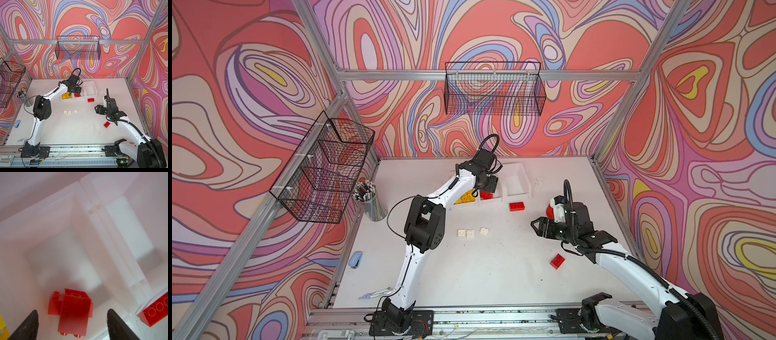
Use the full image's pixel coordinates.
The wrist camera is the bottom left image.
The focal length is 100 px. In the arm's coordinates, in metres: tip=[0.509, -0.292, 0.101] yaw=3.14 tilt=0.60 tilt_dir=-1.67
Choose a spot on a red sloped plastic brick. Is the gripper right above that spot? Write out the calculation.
Red sloped plastic brick: at (72, 311)
Going straight down, the gripper lands at: (69, 309)
Gap right in the picture ≈ 0.005 m
Gap up in the picture ≈ -0.003 m
Picture right, in the arm's axes = (cos(yaw), sin(yaw)) = (cos(3.14), sin(3.14)) = (-1.000, 0.002)
Picture up, in the arm's axes = (-sin(yaw), cos(yaw)) = (-0.002, -1.000)
Move = gap right · picture right + gap up · picture up = 0.005 · (-1.000, 0.002) + (-0.003) · (-0.002, -1.000) = (-0.005, 0.003) m
New position = tip + move = (0.509, -0.292) + (-0.005, 0.003) = (0.504, -0.289) m
Distance to move = √((-0.005)² + 0.003²) = 0.006 m
Lined up (within 0.02 m)? 0.006 < 0.02, so yes
